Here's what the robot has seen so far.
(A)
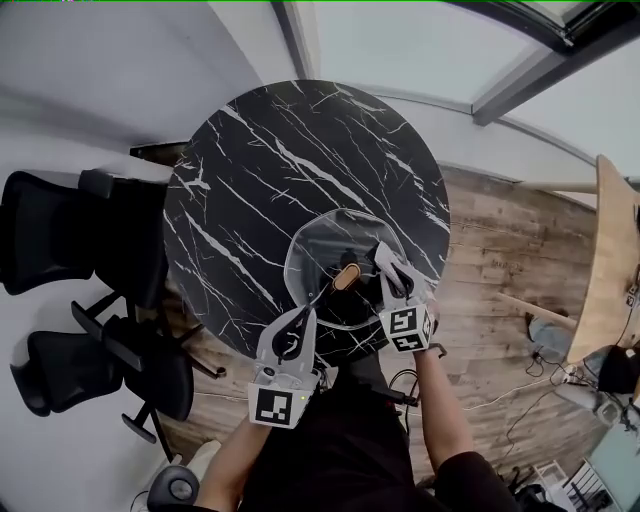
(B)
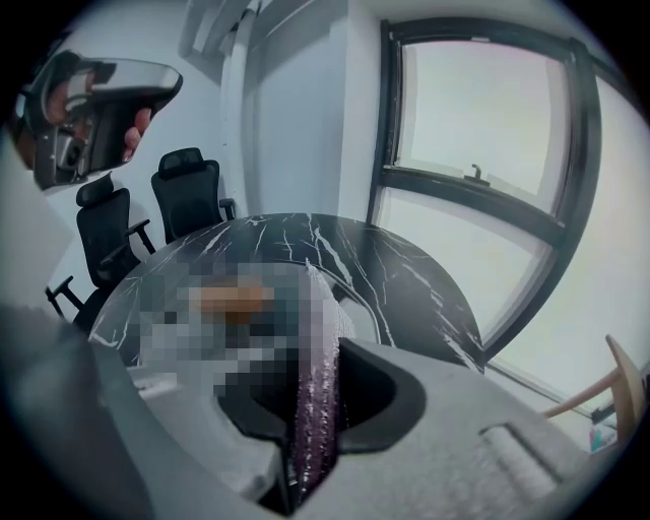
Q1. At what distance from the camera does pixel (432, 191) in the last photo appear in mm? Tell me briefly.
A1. About 569 millimetres from the camera.

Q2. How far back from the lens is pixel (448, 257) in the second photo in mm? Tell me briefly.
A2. 662 millimetres, roughly.

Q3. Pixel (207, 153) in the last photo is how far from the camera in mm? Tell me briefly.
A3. About 790 millimetres.

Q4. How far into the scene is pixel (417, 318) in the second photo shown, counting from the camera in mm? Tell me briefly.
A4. The depth is 193 millimetres.

